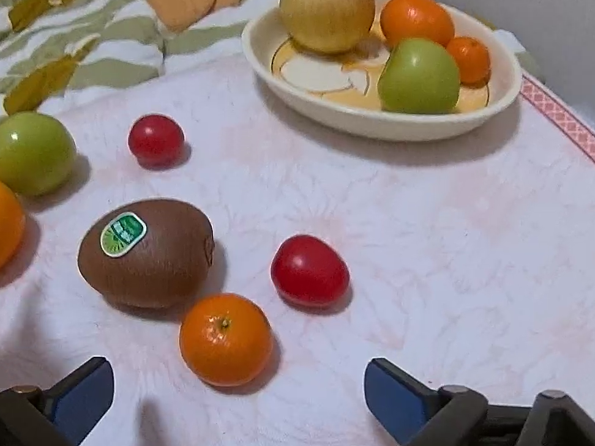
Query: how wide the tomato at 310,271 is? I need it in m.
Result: 0.036 metres.
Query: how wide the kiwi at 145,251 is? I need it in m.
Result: 0.062 metres.
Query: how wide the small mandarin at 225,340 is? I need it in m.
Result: 0.038 metres.
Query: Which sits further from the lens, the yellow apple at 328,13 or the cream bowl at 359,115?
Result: The yellow apple.
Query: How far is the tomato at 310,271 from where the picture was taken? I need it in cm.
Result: 19.4 centimetres.
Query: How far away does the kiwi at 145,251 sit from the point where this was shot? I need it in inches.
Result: 7.3 inches.
